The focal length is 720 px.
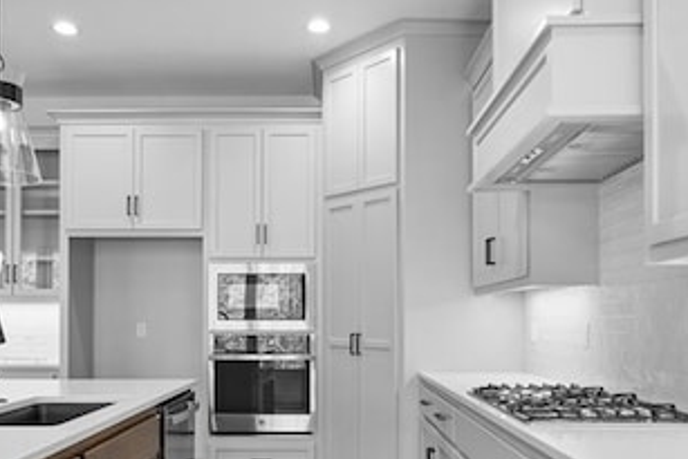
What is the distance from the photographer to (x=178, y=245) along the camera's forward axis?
5.58 meters

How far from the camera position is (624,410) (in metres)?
2.08

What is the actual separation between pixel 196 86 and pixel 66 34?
112cm

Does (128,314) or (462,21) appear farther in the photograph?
(128,314)

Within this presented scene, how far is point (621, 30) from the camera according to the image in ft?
6.57

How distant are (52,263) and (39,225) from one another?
0.31 metres

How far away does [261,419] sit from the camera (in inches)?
187

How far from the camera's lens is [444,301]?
4.19 metres

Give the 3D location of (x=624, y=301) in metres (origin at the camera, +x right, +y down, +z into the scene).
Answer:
(1.08, 0.29, 2.81)

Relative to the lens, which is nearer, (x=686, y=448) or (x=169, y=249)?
(x=686, y=448)

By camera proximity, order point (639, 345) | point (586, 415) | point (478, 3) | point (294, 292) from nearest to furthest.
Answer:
point (586, 415)
point (639, 345)
point (478, 3)
point (294, 292)

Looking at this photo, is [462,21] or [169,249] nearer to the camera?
[462,21]

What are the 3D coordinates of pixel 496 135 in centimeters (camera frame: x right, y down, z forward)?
(53, -32, 262)

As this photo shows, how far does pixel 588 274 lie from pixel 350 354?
1.82 metres

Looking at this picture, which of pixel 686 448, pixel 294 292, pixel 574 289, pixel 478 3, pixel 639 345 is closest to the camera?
pixel 686 448

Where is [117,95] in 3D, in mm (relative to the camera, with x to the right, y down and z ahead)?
(-1755, -1020, 5633)

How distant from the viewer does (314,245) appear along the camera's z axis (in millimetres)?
4979

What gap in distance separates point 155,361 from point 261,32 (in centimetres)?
262

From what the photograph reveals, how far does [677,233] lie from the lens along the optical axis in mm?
1707

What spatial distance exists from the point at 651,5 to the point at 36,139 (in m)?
4.66

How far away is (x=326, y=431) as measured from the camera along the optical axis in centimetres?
461

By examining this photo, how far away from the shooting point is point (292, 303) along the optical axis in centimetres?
492

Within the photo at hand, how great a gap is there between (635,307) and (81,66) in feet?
13.0
